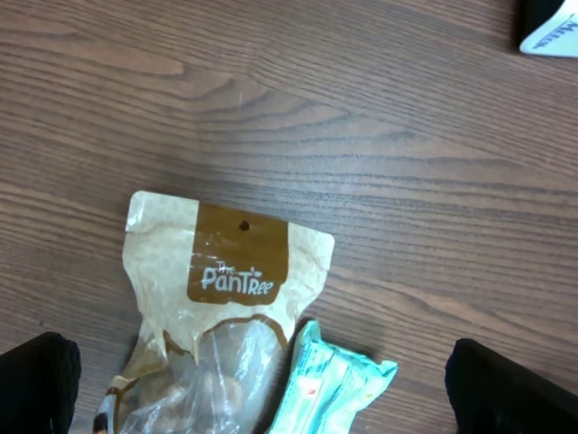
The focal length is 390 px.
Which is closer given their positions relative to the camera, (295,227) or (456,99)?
(295,227)

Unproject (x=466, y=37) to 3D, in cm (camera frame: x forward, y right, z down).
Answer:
(31.9, 14.0, -14.1)

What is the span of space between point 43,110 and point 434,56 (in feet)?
0.990

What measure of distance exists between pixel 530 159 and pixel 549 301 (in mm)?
118

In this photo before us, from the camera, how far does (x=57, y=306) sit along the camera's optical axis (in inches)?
11.13

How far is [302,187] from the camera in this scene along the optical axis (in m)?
0.305

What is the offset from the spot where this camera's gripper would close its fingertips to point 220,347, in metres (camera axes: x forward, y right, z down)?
(0.166, -0.038, 0.054)

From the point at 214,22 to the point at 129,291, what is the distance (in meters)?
0.214

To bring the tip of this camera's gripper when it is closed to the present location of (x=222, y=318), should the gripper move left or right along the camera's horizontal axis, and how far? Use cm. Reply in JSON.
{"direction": "left", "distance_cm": 3.5}

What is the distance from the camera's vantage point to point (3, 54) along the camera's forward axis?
271mm

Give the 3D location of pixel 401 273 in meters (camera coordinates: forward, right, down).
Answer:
(0.318, 0.089, 0.045)

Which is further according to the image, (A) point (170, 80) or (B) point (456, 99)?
(B) point (456, 99)

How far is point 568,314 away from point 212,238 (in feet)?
0.991

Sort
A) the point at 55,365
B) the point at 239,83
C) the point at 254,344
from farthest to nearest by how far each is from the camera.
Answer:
the point at 239,83, the point at 254,344, the point at 55,365

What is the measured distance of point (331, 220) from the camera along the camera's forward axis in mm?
309

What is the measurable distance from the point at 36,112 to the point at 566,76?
41.6cm

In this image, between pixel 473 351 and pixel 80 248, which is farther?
pixel 80 248

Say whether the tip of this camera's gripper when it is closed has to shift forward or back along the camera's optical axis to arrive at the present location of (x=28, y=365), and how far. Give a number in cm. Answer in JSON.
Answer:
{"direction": "back", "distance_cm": 2.0}

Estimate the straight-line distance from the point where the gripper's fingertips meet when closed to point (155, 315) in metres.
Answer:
0.176

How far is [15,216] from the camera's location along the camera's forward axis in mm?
276

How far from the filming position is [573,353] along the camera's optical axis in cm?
34.1

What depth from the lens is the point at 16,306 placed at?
27.9 cm

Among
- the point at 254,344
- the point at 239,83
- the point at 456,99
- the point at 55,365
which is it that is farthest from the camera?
the point at 456,99

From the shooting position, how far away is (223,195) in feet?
0.973

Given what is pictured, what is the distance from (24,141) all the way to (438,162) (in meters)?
0.318

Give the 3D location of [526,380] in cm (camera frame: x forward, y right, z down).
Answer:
(7.4, 4.3, 3.0)

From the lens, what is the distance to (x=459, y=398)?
0.094 metres
